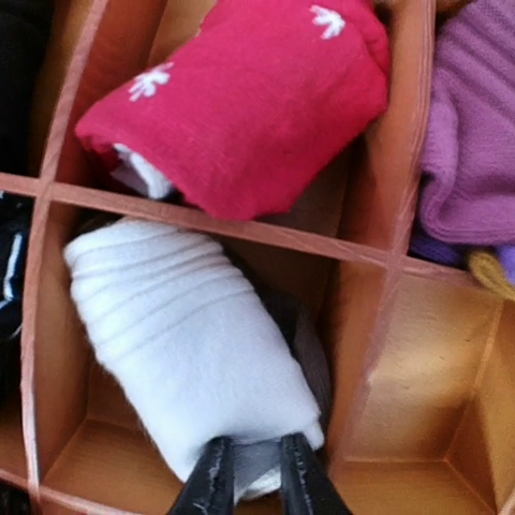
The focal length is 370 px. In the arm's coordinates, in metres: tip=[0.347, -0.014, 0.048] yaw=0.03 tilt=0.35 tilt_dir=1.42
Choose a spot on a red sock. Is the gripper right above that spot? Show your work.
Red sock: pixel (247, 107)
Where the gripper would land: (257, 450)
Offset right in the image ≈ -0.003 m
Offset up in the image ≈ 0.083 m
Image right, in the arm's axes = (cos(yaw), sin(yaw)) = (cos(0.03), sin(0.03)) = (1.000, 0.030)
Image up, in the arm's axes = (-sin(yaw), cos(yaw)) = (-0.030, 1.000)
Move = offset right * image right + offset up * image up = -0.003 * (1.000, 0.030) + 0.083 * (-0.030, 1.000) = (-0.005, 0.083) m
Goal = tip + move = (0.347, -0.014) + (-0.005, 0.083) = (0.342, 0.069) m
Distance to move = sqrt((-0.005)^2 + 0.083^2) = 0.083 m
Lined up (within 0.02 m)? 0.083 >= 0.02, so no
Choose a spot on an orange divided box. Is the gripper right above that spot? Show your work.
Orange divided box: pixel (376, 322)
Where the gripper would land: (257, 450)
Offset right in the image ≈ 0.027 m
Offset up in the image ≈ 0.039 m
Image right, in the arm's axes = (cos(yaw), sin(yaw)) = (cos(0.03), sin(0.03)) = (1.000, 0.030)
Image up, in the arm's axes = (-sin(yaw), cos(yaw)) = (-0.030, 1.000)
Move = offset right * image right + offset up * image up = 0.027 * (1.000, 0.030) + 0.039 * (-0.030, 1.000) = (0.026, 0.040) m
Goal = tip + move = (0.347, -0.014) + (0.026, 0.040) = (0.373, 0.026) m
Distance to move = sqrt(0.026^2 + 0.040^2) = 0.048 m
Lined up (within 0.02 m)? 0.048 >= 0.02, so no
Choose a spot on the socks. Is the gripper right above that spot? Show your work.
Socks: pixel (189, 343)
Where the gripper would land: (257, 450)
Offset right in the image ≈ -0.017 m
Offset up in the image ≈ 0.034 m
Image right, in the arm's axes = (cos(yaw), sin(yaw)) = (cos(0.03), sin(0.03)) = (1.000, 0.030)
Image up, in the arm's axes = (-sin(yaw), cos(yaw)) = (-0.030, 1.000)
Move = offset right * image right + offset up * image up = -0.017 * (1.000, 0.030) + 0.034 * (-0.030, 1.000) = (-0.018, 0.033) m
Goal = tip + move = (0.347, -0.014) + (-0.018, 0.033) = (0.329, 0.019) m
Distance to move = sqrt((-0.018)^2 + 0.033^2) = 0.038 m
Lined up (within 0.02 m)? 0.038 >= 0.02, so no
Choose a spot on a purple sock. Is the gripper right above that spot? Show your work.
Purple sock: pixel (504, 140)
Where the gripper would land: (257, 450)
Offset right in the image ≈ 0.065 m
Offset up in the image ≈ 0.083 m
Image right, in the arm's axes = (cos(yaw), sin(yaw)) = (cos(0.03), sin(0.03)) = (1.000, 0.030)
Image up, in the arm's axes = (-sin(yaw), cos(yaw)) = (-0.030, 1.000)
Move = offset right * image right + offset up * image up = 0.065 * (1.000, 0.030) + 0.083 * (-0.030, 1.000) = (0.063, 0.085) m
Goal = tip + move = (0.347, -0.014) + (0.063, 0.085) = (0.410, 0.071) m
Distance to move = sqrt(0.063^2 + 0.085^2) = 0.106 m
Lined up (within 0.02 m)? 0.106 >= 0.02, so no
